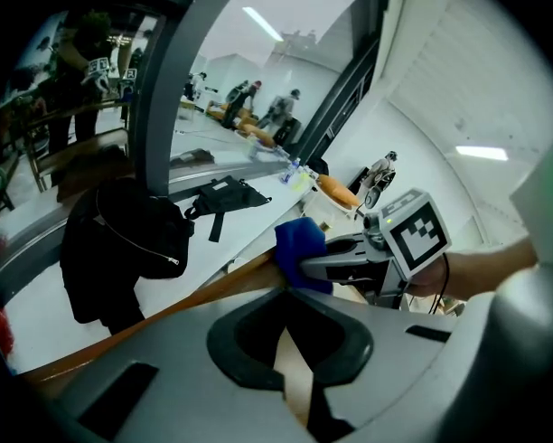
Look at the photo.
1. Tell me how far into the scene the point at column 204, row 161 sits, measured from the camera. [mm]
745 millimetres
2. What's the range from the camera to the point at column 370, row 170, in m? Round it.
2.30 metres
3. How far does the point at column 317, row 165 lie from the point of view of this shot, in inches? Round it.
75 inches
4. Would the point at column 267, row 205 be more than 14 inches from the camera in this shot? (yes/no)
yes
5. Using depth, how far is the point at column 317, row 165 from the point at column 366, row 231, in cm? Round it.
200 centimetres
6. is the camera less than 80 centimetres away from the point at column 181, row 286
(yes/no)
yes
